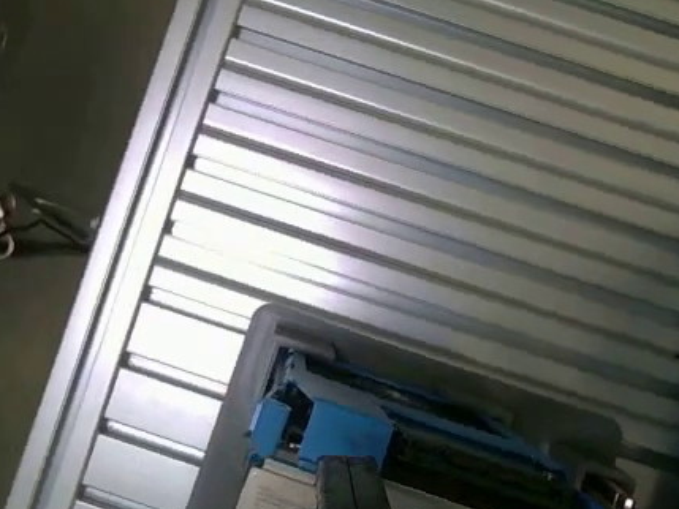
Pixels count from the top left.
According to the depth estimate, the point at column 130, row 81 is 1159 millimeters from the camera.
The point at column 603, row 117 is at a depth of 362 millimeters.
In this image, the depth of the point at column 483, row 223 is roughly 357 millimeters.
